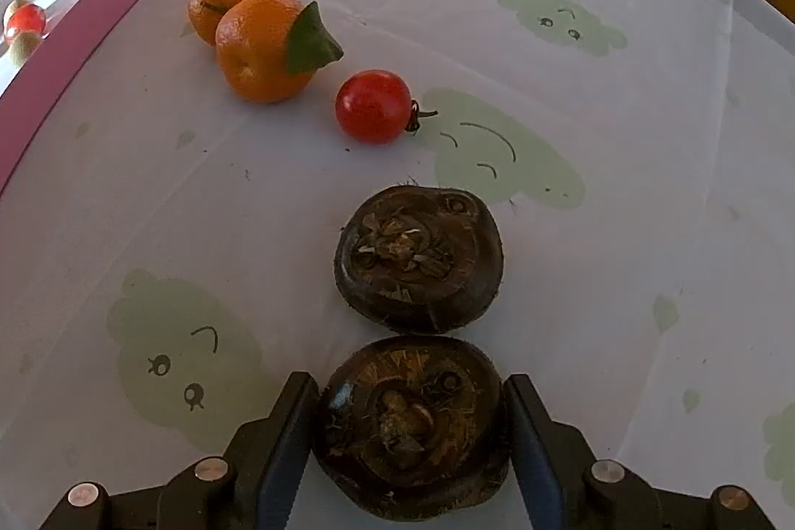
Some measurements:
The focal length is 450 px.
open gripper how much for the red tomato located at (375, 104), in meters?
around 0.026 m
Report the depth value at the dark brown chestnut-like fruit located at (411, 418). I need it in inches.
around 3.7 in
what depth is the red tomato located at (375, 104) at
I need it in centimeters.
around 13.8 cm
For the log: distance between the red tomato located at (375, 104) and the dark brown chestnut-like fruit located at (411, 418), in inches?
around 3.8 in
